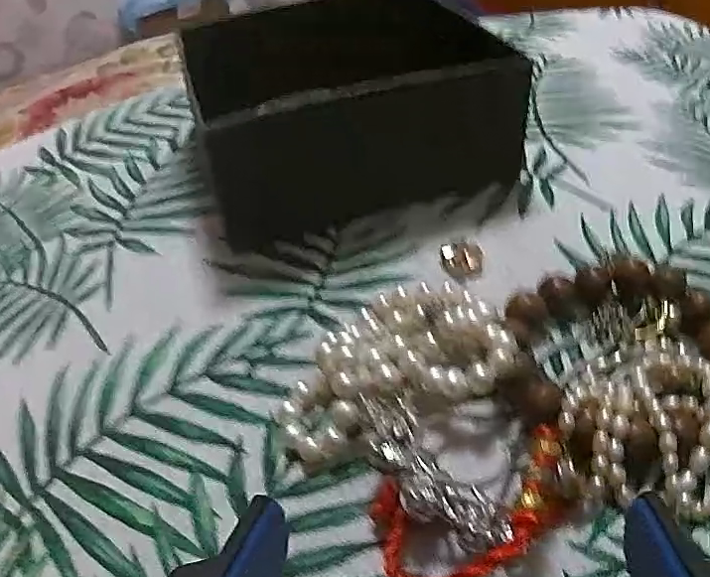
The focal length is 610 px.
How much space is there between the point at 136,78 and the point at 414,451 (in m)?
1.20

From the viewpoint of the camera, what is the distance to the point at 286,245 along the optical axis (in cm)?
23.6

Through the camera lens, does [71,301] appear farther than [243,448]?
Yes

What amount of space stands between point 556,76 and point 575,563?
0.29 metres

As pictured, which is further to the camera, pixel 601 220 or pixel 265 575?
pixel 601 220

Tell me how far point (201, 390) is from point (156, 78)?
3.619ft

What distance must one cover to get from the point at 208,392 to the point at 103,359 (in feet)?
0.15

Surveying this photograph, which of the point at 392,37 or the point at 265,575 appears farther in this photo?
the point at 392,37

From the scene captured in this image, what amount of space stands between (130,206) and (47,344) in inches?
3.28

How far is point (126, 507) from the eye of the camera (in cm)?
15.9

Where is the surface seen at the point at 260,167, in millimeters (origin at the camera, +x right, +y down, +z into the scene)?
(-34, -42, 211)

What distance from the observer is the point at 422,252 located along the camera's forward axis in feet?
0.74

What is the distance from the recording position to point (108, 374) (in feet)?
0.65

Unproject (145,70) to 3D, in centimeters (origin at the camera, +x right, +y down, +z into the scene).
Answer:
(-44.9, -45.7, 117.4)

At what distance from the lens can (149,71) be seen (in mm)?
1166

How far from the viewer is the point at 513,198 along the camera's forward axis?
24.7cm

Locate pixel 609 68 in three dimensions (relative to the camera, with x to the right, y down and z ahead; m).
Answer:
(0.155, -0.144, 0.348)

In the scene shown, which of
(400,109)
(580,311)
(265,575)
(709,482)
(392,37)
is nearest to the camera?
(265,575)

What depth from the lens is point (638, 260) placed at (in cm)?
19.1

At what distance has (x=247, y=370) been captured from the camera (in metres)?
0.19

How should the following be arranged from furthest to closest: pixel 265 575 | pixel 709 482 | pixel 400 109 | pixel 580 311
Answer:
pixel 400 109, pixel 580 311, pixel 709 482, pixel 265 575

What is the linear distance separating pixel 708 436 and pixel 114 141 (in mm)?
316

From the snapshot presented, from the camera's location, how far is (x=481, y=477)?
0.16 meters
